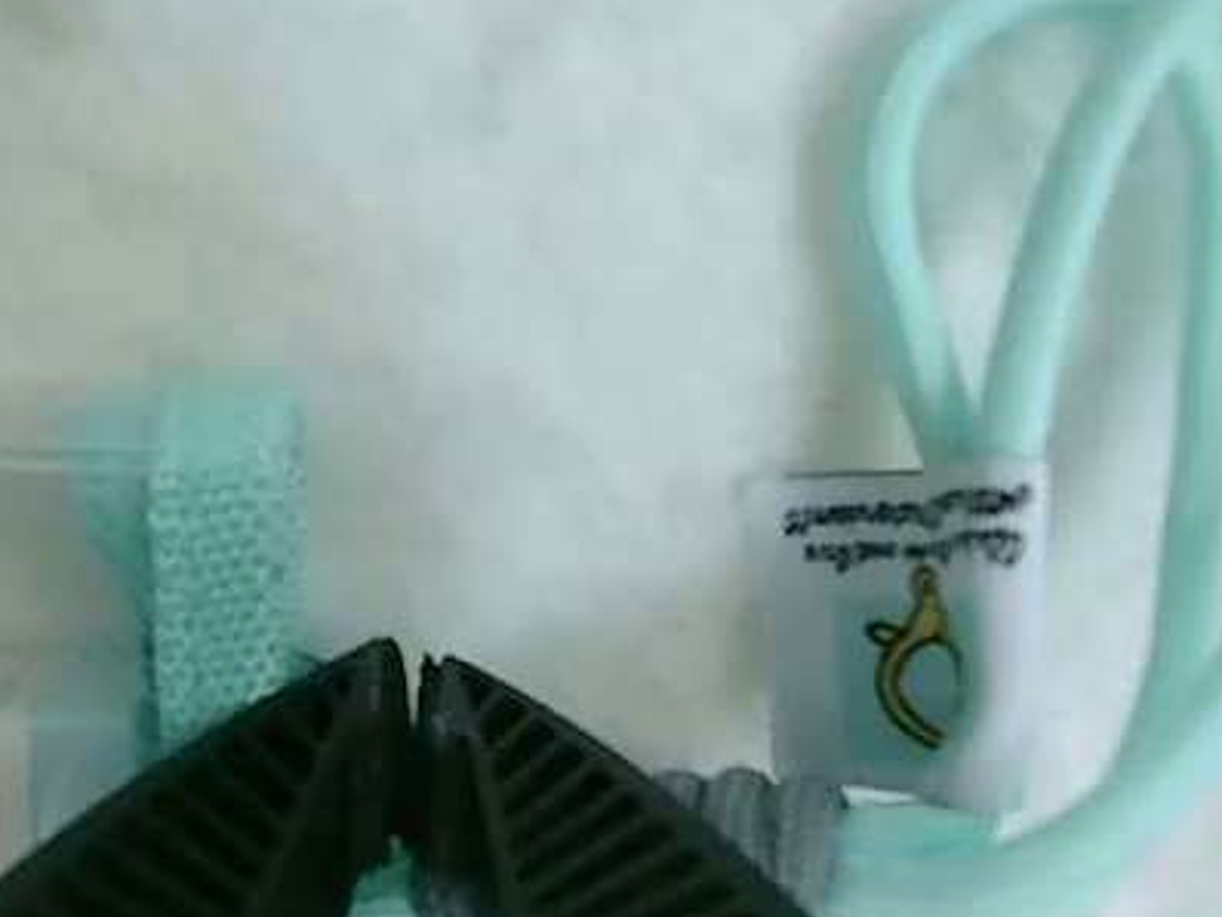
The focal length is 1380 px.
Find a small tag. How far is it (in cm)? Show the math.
Location: (900, 580)
Endpoints: (901, 475), (901, 789)
Size in the image = 789 - 475 = 314 px
True size: about 3.3 cm
Depth = focal length * true size / size in the image = 1380 * 3.3 / 314 = 14.5 cm
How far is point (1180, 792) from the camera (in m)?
0.15
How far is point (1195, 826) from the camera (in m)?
0.16
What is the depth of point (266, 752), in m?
0.12
